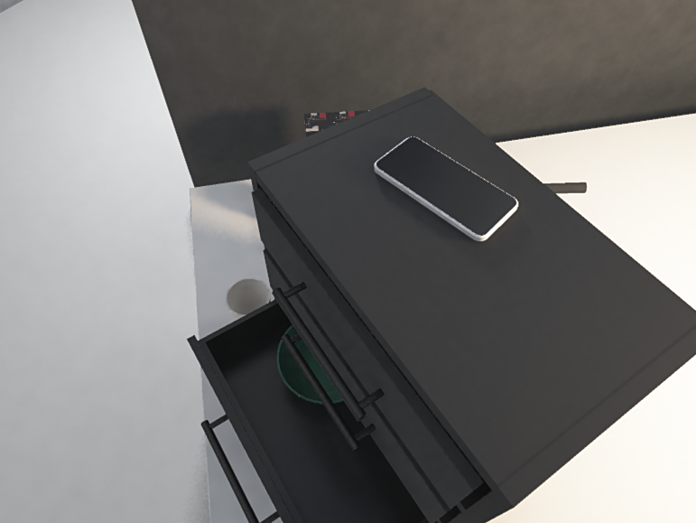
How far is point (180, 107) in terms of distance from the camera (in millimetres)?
1110

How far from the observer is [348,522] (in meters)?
0.644

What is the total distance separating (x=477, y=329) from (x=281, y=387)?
1.299 ft

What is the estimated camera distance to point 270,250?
0.608 meters

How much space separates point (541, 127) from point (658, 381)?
3.828 feet

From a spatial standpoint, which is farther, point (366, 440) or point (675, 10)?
point (675, 10)

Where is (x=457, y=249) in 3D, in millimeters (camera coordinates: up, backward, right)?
(12, -491, 108)

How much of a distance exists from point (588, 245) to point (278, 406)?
1.557 feet

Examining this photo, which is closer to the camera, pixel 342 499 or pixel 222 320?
pixel 342 499

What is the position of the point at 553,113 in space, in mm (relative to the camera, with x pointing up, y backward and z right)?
(418, -1397, 580)

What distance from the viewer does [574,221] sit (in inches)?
20.28

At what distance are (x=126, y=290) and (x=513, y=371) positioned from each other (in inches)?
68.30

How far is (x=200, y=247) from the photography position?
1053 mm

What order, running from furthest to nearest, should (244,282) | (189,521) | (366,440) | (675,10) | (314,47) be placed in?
1. (189,521)
2. (675,10)
3. (314,47)
4. (244,282)
5. (366,440)

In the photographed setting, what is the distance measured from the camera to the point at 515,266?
1.579 feet

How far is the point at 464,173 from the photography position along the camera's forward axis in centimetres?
54.0

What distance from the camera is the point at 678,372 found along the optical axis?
36.03 inches
